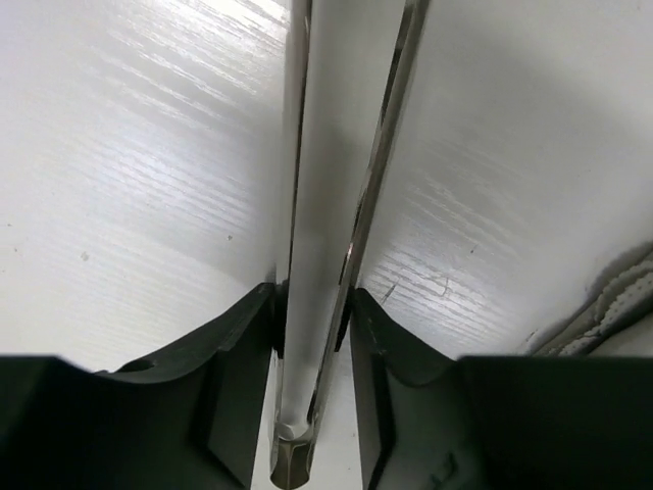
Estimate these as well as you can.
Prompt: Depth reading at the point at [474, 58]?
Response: Approximately 10.5 cm

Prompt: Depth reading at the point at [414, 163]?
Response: Approximately 12.1 cm

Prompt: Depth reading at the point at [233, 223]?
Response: Approximately 13.4 cm

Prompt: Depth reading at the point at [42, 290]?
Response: Approximately 15.2 cm

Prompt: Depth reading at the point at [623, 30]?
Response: Approximately 10.1 cm

